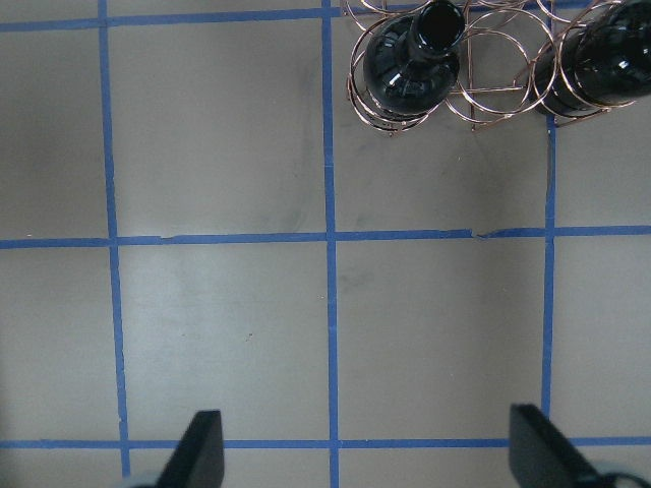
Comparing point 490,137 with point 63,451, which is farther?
point 63,451

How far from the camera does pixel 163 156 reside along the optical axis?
0.52 metres

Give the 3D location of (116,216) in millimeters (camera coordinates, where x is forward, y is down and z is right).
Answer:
(529, -28, -242)

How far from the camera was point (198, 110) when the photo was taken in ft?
1.69

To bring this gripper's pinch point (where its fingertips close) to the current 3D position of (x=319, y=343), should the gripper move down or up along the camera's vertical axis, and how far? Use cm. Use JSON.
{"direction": "down", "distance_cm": 5.6}

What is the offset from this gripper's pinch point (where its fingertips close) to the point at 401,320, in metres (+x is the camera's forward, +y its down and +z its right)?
(0.369, 0.030, 0.068)

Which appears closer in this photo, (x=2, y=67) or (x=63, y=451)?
(x=2, y=67)

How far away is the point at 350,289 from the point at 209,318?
0.17 m

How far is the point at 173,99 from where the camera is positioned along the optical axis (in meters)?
0.52

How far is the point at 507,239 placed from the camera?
516mm

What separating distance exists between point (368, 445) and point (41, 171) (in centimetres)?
48.6

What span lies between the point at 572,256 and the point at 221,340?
40.3cm

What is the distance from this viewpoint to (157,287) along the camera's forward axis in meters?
0.53

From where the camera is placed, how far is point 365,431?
541 millimetres

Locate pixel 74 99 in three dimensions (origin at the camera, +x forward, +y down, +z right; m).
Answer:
(0.519, -0.157, -0.284)

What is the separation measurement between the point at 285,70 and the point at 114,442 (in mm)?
472

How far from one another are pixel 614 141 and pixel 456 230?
193mm

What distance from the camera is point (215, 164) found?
1.706 feet

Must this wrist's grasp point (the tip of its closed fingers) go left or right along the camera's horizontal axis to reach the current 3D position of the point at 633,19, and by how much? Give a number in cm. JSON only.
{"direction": "right", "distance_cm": 20.5}

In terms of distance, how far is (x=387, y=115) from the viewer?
0.40 m

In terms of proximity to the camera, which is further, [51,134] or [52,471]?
[52,471]

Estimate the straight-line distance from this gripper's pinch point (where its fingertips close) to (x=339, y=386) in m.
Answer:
0.39

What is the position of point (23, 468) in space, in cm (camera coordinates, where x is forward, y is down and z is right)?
(56.0, 27.3, -37.0)

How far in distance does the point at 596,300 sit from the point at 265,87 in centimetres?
43.2

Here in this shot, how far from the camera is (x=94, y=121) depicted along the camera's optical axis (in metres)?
0.52
